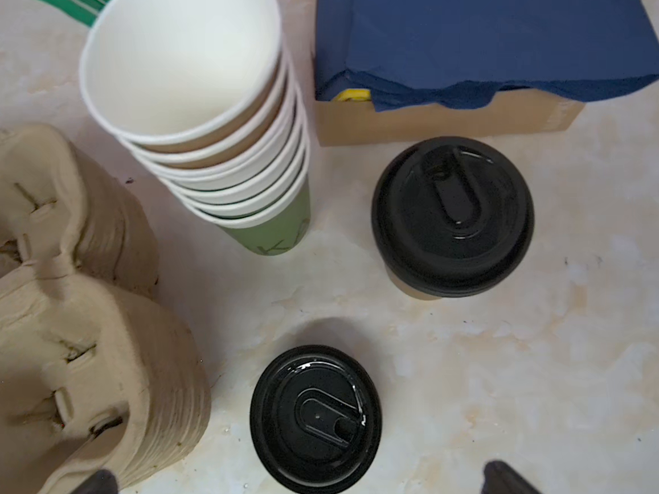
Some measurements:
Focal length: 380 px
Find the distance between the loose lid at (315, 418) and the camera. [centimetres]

About 27.0cm

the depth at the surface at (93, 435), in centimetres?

About 20.8cm

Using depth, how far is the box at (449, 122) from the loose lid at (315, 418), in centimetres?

About 23.8cm

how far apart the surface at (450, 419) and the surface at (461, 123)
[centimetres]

About 21.4cm

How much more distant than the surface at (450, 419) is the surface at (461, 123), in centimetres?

About 4.3cm

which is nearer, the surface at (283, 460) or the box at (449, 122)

The surface at (283, 460)

